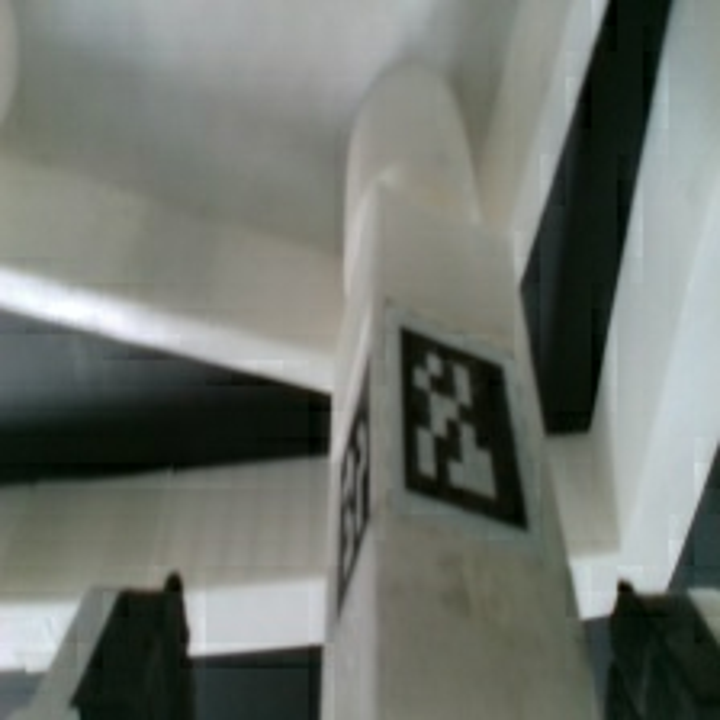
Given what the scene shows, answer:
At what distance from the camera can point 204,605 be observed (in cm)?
16.8

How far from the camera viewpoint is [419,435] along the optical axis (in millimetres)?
79

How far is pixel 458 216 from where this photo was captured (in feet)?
0.350

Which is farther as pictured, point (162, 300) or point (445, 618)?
point (162, 300)

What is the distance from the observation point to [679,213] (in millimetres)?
127

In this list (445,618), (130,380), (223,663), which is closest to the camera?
(445,618)

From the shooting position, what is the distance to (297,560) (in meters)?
0.169

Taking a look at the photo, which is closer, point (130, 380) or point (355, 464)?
point (355, 464)

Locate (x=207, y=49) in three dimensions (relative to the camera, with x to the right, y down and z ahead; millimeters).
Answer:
(-40, -43, 129)

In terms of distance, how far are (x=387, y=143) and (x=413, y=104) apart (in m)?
0.011

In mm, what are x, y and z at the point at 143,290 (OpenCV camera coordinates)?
(-57, -9, 131)

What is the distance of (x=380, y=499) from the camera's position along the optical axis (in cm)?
7.3

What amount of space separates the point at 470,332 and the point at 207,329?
70 millimetres

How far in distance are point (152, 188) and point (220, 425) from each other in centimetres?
5.7

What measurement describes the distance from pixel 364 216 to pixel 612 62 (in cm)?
7.5

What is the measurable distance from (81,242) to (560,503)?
0.152 m

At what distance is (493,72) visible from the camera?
0.132m

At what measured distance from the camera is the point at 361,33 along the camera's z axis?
0.128 m

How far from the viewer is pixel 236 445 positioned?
7.29 inches

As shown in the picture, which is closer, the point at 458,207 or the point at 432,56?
the point at 458,207

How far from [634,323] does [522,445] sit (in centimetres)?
8.7

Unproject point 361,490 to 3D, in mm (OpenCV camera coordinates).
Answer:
(-1, 12, 81)

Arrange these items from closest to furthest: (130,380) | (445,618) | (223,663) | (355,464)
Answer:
(445,618), (355,464), (130,380), (223,663)
